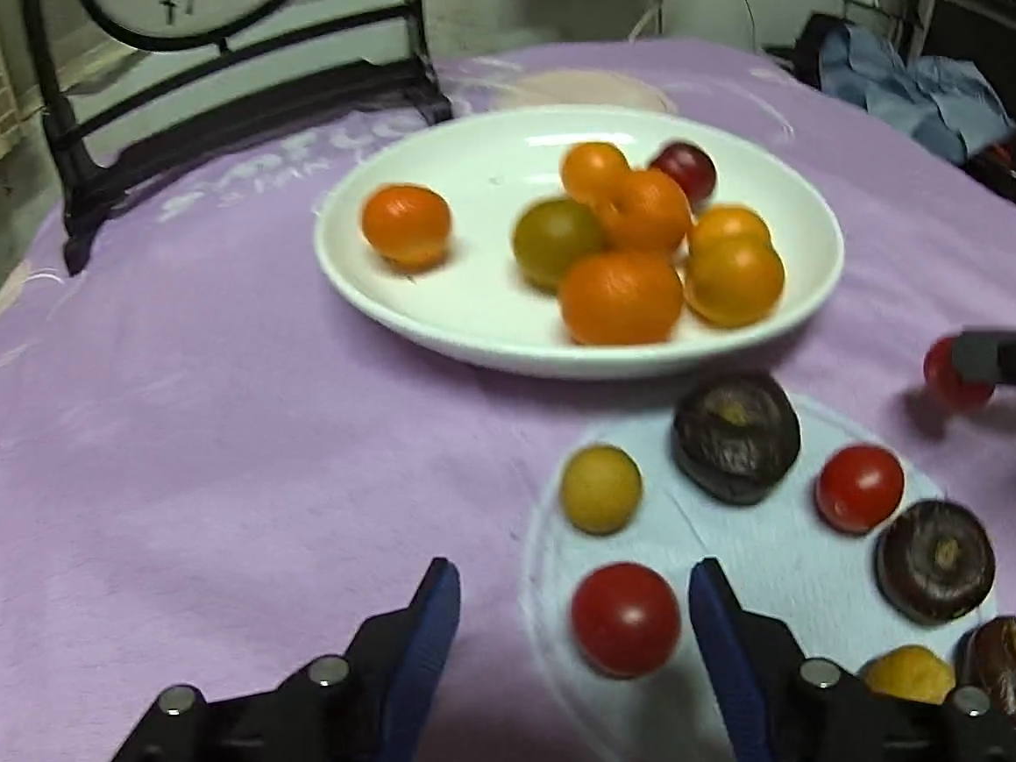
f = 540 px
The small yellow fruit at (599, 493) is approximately 24 mm in width.
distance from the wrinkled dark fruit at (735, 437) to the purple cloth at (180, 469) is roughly 206 mm
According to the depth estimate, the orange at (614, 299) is 175 mm from the camera.
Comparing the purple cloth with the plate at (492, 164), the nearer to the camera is the purple cloth.
